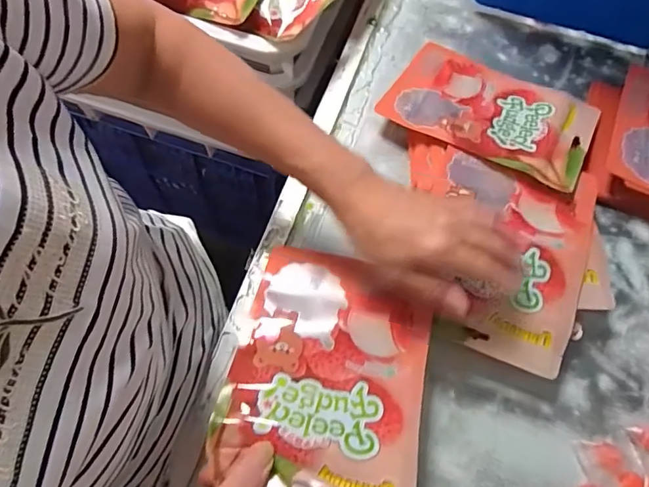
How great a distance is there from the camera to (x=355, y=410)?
0.370 metres

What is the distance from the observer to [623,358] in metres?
0.453

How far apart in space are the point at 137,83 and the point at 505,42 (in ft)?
1.519

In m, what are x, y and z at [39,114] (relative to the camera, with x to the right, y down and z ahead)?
(-0.157, -0.071, 0.259)

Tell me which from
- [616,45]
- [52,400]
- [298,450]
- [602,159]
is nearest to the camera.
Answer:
[52,400]

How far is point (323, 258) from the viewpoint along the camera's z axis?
43.9cm

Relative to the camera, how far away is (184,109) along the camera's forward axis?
1.208 ft

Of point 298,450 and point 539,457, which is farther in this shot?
point 539,457

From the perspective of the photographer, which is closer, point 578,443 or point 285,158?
point 285,158

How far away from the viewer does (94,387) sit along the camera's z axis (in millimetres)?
271

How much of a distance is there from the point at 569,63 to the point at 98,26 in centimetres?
54.7

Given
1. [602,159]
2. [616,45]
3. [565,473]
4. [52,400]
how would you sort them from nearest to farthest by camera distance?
[52,400] → [565,473] → [602,159] → [616,45]

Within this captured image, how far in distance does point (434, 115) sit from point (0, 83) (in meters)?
0.409

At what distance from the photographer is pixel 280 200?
1.625ft

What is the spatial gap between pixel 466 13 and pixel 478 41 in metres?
0.043

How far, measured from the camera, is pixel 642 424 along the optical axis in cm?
42.7

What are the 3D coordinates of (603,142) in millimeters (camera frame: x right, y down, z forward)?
(298, -107, 501)

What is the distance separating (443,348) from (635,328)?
0.199 meters

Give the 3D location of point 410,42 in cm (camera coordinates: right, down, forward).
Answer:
(10.8, -25.3, 59.2)

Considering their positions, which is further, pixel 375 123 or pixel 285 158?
pixel 375 123

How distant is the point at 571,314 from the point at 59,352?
1.316 ft

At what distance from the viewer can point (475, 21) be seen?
1.999ft

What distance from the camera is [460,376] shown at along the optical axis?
438mm
